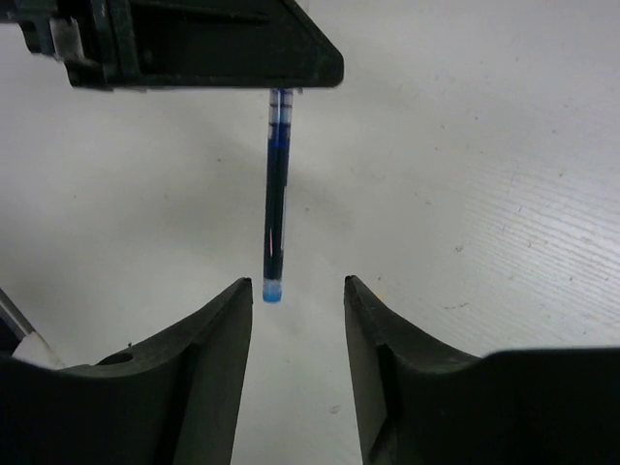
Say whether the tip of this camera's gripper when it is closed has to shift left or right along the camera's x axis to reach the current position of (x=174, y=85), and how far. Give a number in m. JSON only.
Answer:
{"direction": "left", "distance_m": 0.041}

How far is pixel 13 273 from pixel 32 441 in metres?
0.429

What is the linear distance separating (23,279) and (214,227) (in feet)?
0.719

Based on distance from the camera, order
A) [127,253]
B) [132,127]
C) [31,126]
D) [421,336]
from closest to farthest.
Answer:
[421,336] < [127,253] < [132,127] < [31,126]

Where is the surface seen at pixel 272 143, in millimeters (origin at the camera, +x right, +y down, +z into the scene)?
(-17, -39, 162)

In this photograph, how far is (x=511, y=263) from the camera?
0.218m

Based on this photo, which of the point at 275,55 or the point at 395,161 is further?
the point at 395,161

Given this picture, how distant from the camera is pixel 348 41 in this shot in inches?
11.68

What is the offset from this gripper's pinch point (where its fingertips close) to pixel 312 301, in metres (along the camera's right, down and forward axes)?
(0.006, 0.025, 0.107)

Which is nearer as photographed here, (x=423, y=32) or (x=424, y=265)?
(x=424, y=265)

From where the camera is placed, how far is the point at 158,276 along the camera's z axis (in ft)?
1.009

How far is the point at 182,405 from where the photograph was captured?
6.9cm

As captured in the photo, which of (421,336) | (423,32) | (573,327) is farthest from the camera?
(423,32)

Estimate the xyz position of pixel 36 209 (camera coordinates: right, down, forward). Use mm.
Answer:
(-279, -26, 384)

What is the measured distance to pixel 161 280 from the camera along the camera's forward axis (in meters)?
0.306

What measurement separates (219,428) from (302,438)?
0.533 feet

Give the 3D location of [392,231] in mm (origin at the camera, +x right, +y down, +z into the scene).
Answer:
(52, -3, 248)

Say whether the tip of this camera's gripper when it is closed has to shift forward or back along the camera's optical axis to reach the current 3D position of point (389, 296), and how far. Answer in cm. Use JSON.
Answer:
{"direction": "forward", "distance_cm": 8.9}

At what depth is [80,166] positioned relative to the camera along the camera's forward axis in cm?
37.5

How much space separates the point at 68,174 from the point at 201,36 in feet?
1.060

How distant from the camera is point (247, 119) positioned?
0.313 meters

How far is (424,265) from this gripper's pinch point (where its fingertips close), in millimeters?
114

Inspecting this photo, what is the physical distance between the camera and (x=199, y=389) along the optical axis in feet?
0.260

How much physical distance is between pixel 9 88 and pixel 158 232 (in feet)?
1.067

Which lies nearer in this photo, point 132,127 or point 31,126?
point 132,127

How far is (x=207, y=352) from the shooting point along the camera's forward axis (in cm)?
8.6

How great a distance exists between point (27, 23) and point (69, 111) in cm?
35.7
